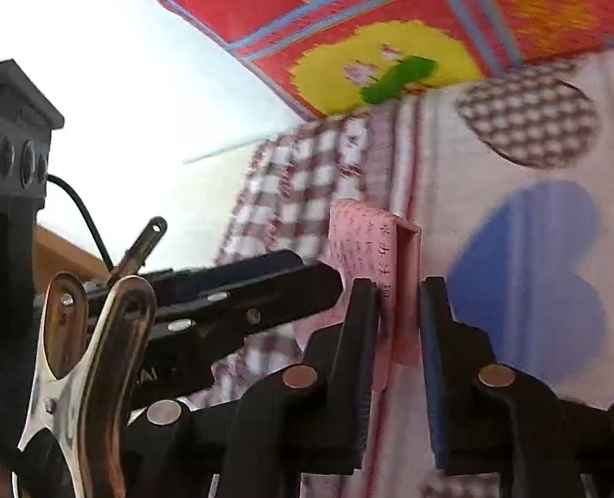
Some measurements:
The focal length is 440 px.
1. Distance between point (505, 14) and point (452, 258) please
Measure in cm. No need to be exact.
12 cm
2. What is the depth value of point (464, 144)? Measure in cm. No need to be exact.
20 cm
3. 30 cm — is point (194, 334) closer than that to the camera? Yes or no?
Yes
